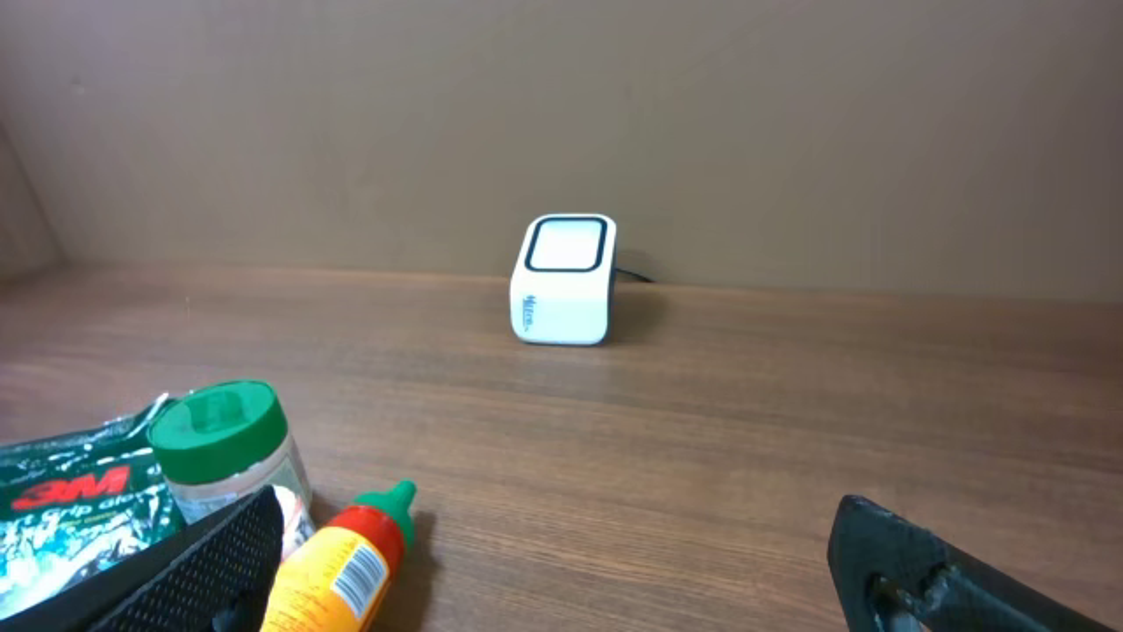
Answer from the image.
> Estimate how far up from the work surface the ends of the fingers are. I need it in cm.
18.4 centimeters
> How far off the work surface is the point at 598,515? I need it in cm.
0.0 centimeters
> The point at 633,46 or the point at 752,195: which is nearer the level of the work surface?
the point at 752,195
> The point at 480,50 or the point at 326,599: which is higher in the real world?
the point at 480,50
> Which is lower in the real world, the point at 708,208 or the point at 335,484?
the point at 335,484
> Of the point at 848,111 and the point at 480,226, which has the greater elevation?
the point at 848,111
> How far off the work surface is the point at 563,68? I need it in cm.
22.8 centimeters
